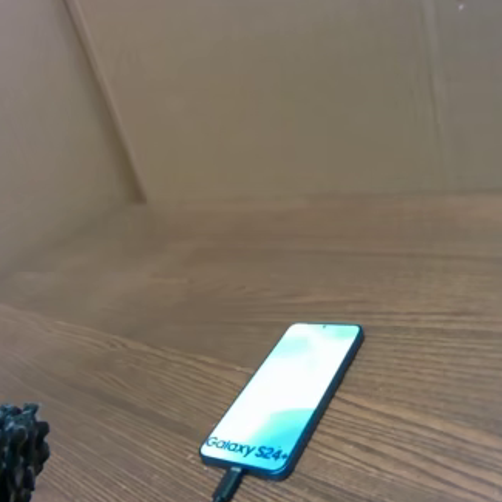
[INFO] TCP correction for the phone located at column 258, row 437 (mm): left: 24, down: 195
[INFO] camera-to-phone distance (mm): 353
